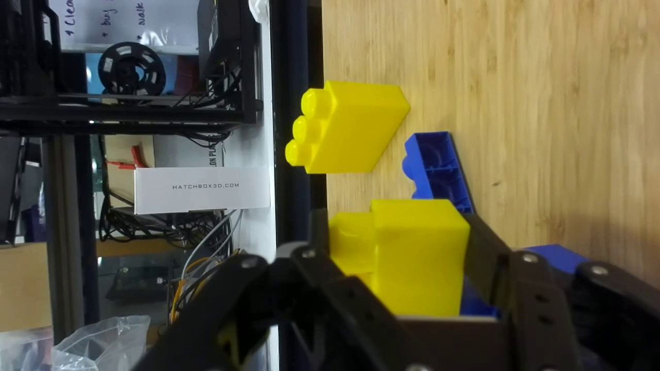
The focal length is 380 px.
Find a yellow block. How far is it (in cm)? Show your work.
Pixel: (347, 124)
Edges: (293, 125), (395, 132)
Size in the image = √((395 - 293)² + (132 - 125)²) = 102 px
True size ≈ 10.3 cm
Distance from the camera = focal length · true size / size in the image = 380 · 10.3 / 102 = 38.4 cm
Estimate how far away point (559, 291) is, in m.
0.099
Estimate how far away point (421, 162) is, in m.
0.298
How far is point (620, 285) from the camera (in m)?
0.109
